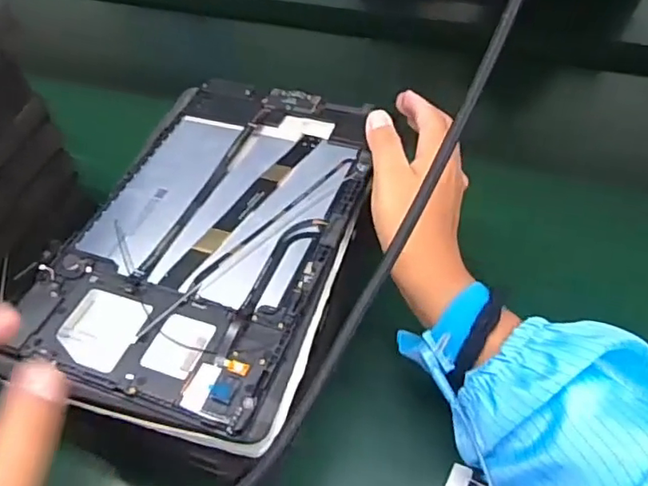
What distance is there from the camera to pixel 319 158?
14.59 inches

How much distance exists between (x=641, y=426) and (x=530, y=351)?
54 mm

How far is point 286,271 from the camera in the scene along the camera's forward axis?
1.027ft

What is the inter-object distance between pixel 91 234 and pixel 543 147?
0.703 meters

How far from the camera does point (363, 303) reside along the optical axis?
23.1cm

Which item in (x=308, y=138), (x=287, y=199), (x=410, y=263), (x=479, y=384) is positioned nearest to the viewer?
(x=479, y=384)

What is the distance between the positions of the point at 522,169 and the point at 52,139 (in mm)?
667

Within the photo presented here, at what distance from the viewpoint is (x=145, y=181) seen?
37.2 centimetres

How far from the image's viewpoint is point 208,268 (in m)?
0.319

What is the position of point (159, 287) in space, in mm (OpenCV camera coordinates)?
(-90, 24, 314)

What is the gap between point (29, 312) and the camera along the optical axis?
0.306 meters

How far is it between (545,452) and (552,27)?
2.222 feet

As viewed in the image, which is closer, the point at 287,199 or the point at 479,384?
the point at 479,384

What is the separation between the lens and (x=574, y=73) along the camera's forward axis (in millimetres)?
797

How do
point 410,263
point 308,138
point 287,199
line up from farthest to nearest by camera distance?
point 308,138, point 287,199, point 410,263

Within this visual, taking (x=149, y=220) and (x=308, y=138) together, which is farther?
(x=308, y=138)

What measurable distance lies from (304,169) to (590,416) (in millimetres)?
211

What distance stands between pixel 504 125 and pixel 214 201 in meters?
0.618

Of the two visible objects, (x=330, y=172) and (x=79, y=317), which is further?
(x=330, y=172)

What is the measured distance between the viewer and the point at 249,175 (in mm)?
365

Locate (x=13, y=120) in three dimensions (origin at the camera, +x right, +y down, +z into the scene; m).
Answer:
(-0.214, -0.085, 0.397)

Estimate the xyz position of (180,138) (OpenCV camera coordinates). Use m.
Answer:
(-0.098, -0.072, 0.394)

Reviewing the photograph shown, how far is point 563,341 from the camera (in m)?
0.277
